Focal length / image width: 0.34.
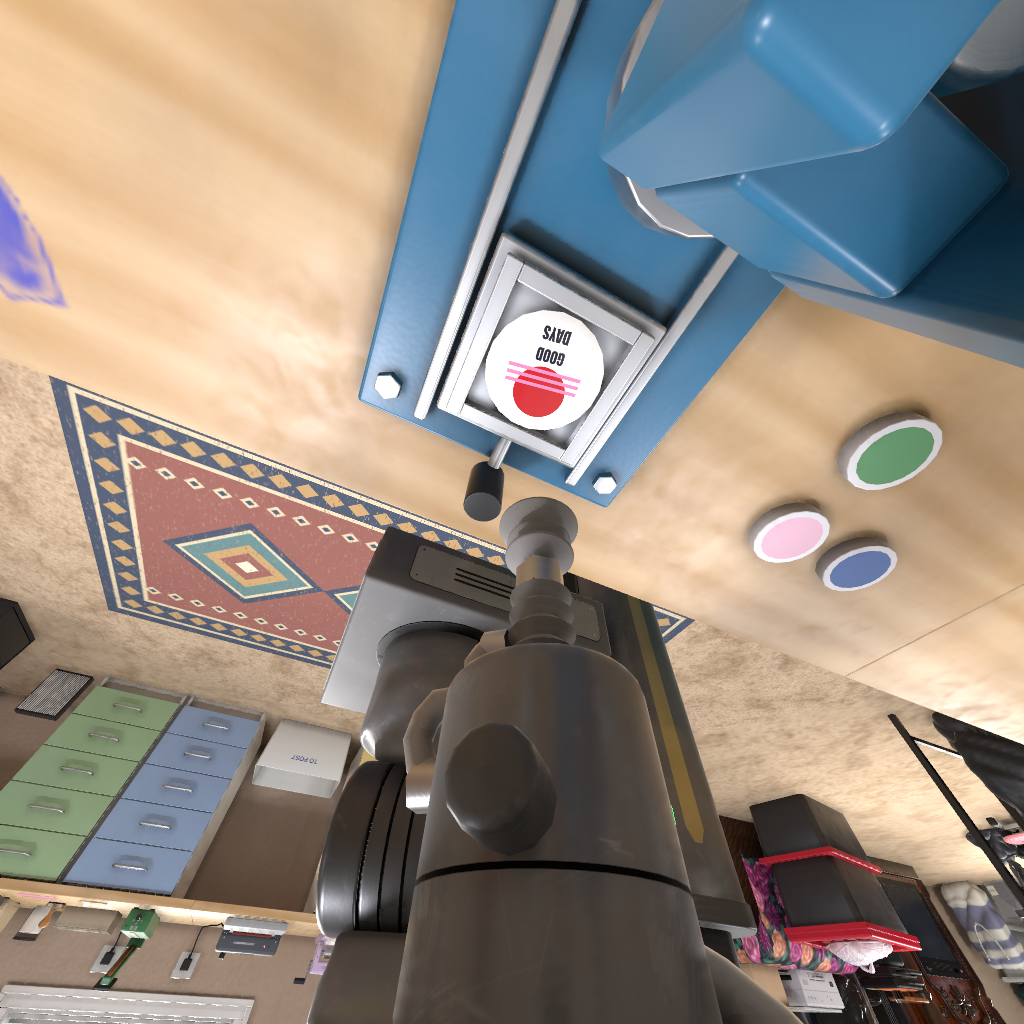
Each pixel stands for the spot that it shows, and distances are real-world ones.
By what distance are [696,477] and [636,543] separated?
70 mm

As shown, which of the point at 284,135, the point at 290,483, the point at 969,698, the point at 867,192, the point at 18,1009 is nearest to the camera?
the point at 867,192

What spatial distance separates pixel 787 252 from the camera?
6.4 centimetres

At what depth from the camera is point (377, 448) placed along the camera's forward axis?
0.271 m

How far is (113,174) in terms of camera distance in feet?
0.610

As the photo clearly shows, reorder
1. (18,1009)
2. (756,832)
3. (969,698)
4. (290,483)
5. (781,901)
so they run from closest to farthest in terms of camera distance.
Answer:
(969,698) < (290,483) < (18,1009) < (781,901) < (756,832)

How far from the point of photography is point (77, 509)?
1.399 m

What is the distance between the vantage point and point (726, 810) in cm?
305.2

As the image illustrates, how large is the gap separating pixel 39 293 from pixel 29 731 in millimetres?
3436

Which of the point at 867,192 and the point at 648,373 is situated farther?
the point at 648,373

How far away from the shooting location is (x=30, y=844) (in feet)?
5.290

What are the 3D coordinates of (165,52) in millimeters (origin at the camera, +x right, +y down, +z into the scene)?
(-143, -189, 161)

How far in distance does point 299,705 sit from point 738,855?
10.969 feet

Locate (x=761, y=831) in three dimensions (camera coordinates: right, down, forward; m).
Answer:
(1.803, 2.309, 2.828)

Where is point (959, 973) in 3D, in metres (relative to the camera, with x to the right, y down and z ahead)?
(3.693, 3.809, 3.231)

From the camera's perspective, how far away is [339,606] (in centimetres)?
167.6

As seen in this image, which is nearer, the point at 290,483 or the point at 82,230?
the point at 82,230

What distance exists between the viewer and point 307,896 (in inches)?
87.53

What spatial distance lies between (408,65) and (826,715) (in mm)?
2896

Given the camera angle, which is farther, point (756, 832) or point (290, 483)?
point (756, 832)

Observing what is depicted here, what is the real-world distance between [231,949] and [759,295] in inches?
116.33

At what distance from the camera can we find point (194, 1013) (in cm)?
180.5

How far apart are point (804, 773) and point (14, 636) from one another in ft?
14.528
